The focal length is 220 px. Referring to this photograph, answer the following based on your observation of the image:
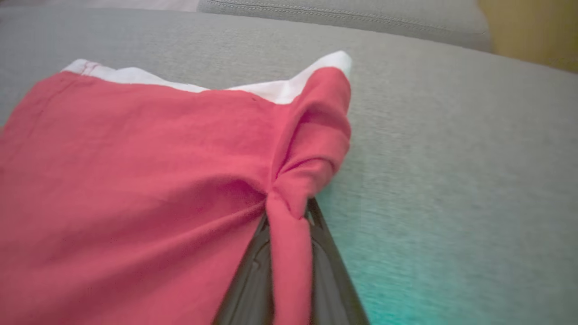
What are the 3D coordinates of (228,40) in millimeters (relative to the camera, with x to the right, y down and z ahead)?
(-56, -128, 201)

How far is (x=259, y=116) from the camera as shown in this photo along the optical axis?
0.393 feet

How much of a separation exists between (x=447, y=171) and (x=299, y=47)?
0.514 feet

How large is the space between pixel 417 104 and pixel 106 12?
1.135 feet

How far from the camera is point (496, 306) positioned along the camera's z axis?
0.090 meters

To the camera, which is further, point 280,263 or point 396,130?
point 396,130

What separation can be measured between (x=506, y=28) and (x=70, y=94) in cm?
61.4

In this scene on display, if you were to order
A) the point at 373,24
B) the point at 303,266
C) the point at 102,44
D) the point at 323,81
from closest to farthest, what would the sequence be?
the point at 303,266, the point at 323,81, the point at 102,44, the point at 373,24

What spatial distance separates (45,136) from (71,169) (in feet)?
0.099

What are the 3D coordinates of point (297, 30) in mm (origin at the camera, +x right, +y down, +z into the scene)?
(8, -152, 223)

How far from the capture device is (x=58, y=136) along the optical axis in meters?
0.112

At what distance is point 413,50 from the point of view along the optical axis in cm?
20.4

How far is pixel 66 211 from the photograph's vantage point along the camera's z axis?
3.74 inches

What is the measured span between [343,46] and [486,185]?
0.537 ft

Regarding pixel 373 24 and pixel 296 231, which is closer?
pixel 296 231

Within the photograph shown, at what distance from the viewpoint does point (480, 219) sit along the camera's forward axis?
110mm

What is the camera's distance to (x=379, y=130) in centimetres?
13.9

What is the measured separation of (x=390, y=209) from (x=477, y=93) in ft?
0.460

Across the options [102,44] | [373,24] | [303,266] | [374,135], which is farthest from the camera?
[373,24]

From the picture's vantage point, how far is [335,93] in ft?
0.304

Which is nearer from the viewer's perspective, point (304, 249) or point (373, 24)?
point (304, 249)

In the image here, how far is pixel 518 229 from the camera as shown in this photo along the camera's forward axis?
0.355 feet

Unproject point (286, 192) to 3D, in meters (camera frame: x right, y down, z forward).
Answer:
(-0.001, 0.004, 0.086)
